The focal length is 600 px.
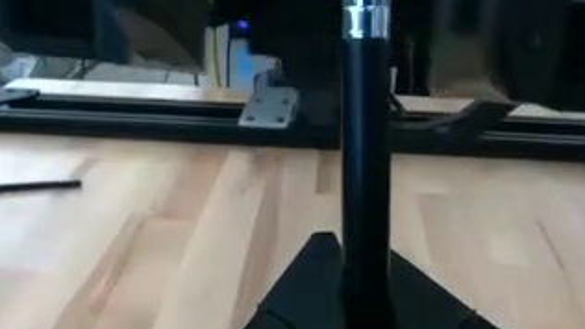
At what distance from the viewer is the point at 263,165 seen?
0.561 m

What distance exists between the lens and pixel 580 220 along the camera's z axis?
48.1cm

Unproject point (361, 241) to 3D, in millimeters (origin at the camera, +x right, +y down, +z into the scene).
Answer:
(10, 11, 87)

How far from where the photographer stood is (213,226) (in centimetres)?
46.3

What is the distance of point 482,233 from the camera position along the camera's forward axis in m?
0.462

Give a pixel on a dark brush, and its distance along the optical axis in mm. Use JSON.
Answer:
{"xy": [363, 137], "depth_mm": 86}

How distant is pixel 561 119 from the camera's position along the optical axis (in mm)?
634

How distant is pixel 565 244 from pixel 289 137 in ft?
0.898

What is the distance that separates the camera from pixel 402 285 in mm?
84

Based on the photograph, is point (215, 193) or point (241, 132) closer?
point (215, 193)

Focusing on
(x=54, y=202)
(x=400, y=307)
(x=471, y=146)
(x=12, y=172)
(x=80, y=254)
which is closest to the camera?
(x=400, y=307)

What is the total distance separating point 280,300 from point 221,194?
43.5cm

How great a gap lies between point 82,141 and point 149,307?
0.283 metres

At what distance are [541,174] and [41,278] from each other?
43.5 cm

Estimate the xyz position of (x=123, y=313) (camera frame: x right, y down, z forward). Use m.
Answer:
(-0.103, 0.091, 0.368)

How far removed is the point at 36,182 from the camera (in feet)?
1.717

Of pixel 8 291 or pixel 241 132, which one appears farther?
pixel 241 132

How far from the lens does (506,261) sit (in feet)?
1.407
